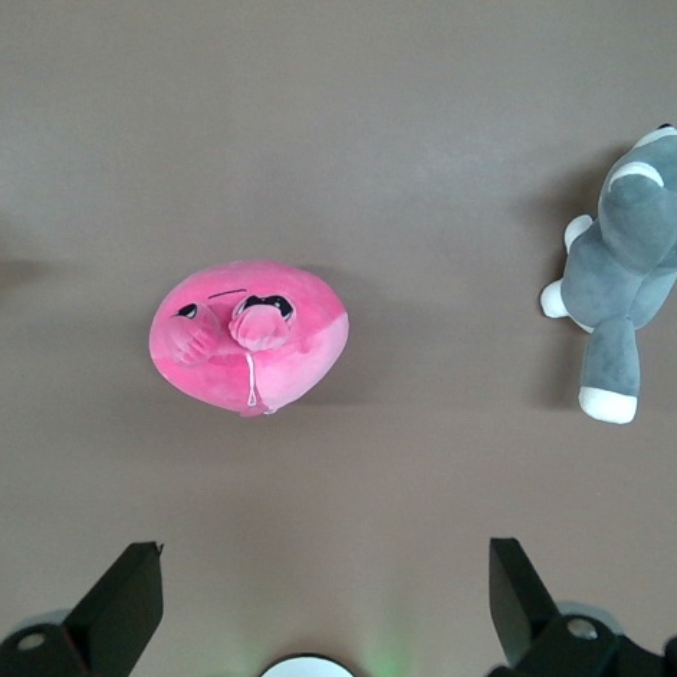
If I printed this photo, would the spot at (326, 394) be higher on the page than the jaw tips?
Yes.
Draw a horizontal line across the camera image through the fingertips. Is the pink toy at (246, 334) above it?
Yes.
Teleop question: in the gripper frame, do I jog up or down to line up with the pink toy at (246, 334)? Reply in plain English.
Go up.
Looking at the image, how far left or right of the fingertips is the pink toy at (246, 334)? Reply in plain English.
Should be 3.0 in left.
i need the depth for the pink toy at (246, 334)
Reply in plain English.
About 16.9 in.
